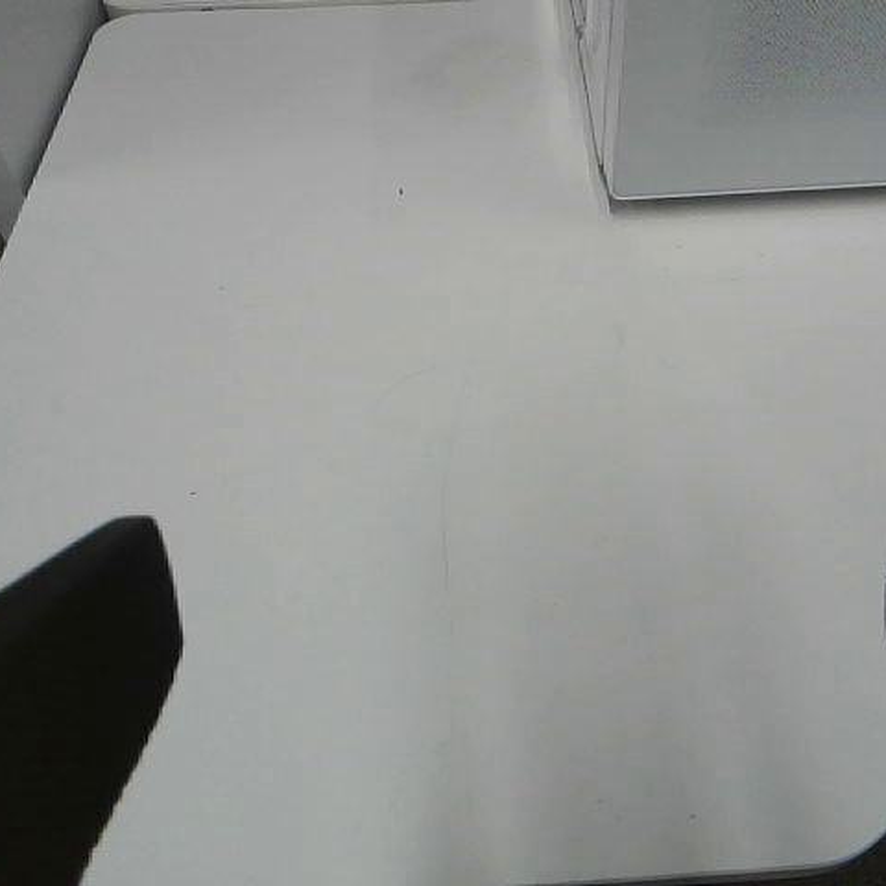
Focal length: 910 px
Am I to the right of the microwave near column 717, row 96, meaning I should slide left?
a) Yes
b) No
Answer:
b
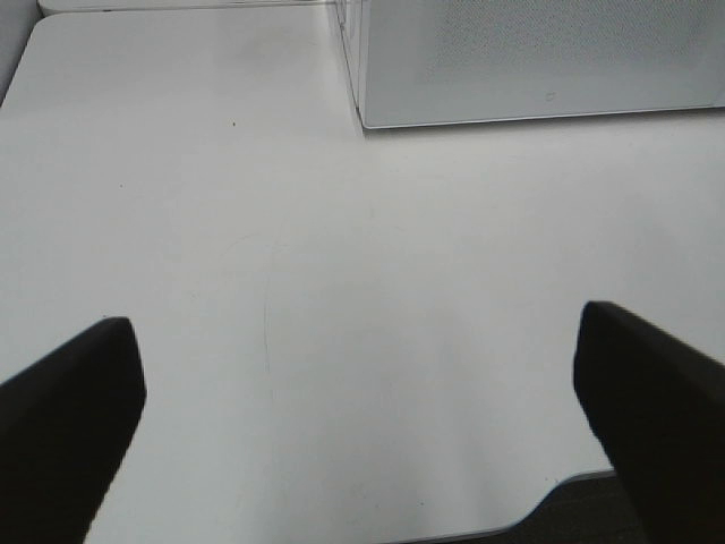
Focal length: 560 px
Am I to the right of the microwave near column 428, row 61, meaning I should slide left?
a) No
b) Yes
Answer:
a
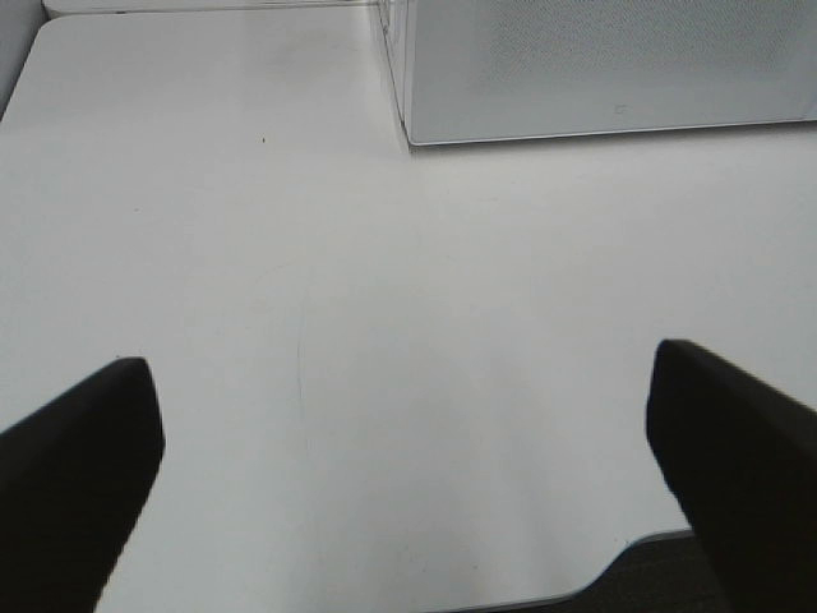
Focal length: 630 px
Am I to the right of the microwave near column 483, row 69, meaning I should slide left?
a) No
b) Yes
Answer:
a
